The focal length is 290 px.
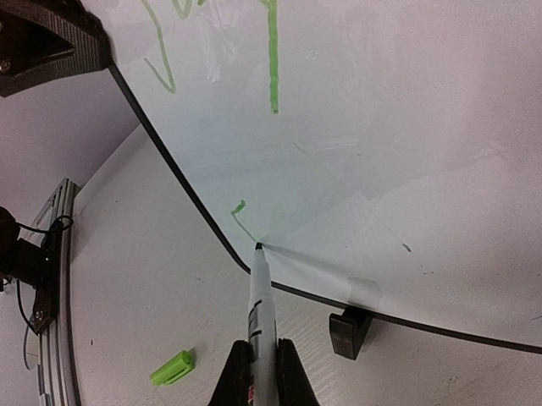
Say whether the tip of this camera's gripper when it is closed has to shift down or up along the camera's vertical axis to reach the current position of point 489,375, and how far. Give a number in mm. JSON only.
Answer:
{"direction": "down", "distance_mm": 35}

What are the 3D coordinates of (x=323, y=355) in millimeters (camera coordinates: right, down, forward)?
(34, 88, 150)

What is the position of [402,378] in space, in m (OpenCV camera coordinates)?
(0.072, 0.092, 0.122)

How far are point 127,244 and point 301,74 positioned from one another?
0.304 metres

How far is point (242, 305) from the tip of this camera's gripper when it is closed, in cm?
10.4

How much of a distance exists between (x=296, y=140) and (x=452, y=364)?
0.136 meters

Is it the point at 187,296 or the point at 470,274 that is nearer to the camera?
the point at 470,274

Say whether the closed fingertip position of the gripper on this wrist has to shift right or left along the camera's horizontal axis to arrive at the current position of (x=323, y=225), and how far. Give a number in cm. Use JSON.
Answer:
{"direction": "right", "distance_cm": 1.9}

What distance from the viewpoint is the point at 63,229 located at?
1.328ft

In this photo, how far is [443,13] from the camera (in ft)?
0.121

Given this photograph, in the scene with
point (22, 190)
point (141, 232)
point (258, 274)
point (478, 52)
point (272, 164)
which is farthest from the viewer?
point (22, 190)

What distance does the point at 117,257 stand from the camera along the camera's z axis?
1.001 feet

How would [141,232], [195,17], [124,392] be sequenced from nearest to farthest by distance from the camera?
[195,17] → [124,392] → [141,232]

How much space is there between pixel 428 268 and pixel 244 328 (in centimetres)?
13.6

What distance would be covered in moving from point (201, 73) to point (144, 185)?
301 millimetres

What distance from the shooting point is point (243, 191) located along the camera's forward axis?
0.376 feet

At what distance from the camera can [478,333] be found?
97mm

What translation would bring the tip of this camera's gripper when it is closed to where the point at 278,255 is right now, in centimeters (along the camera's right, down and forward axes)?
(0.4, -2.6, 4.6)

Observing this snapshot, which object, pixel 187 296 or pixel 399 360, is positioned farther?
pixel 187 296

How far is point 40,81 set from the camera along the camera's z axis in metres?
0.099

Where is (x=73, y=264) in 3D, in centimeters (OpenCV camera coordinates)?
(-28.4, 9.0, 36.3)

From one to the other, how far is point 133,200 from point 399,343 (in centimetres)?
33.0

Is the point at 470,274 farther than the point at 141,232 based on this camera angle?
No

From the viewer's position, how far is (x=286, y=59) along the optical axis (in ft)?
0.205

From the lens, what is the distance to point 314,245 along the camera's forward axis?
0.381 ft

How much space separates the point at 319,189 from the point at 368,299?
7.0cm

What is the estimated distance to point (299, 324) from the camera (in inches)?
6.62
